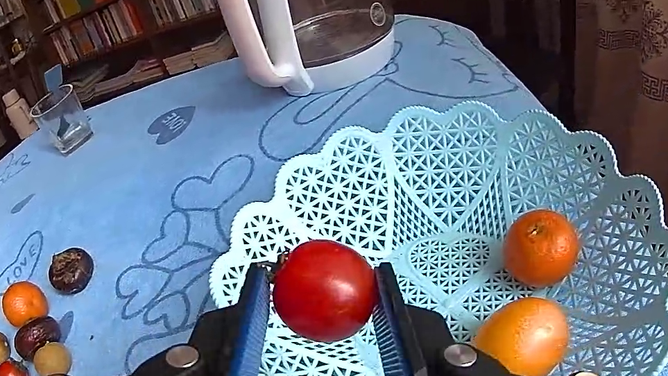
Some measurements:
If someone subtracted the length of the kettle from the length of the small red tomato seen at (322, 295) and got a positive number, did they make an error?
(A) no (B) yes
(B)
Would the tan round fruit seen at (53, 358) appear on the right or left if this photo were shown mirrored?
(A) left (B) right
(B)
For a close-range photo scan at the same distance, which of the kettle or the small red tomato seen at (322, 295) would take fewer shots to cover completely?
(A) the kettle (B) the small red tomato
(B)
Which side edge of the image, left or right, would the tan round fruit seen at (53, 358) reach if pushed sideways along the longest route out?
(A) left (B) right
(B)
Considering only the kettle and the small red tomato seen at (322, 295), is the small red tomato seen at (322, 295) in the background or the foreground?
(A) the foreground (B) the background
(A)
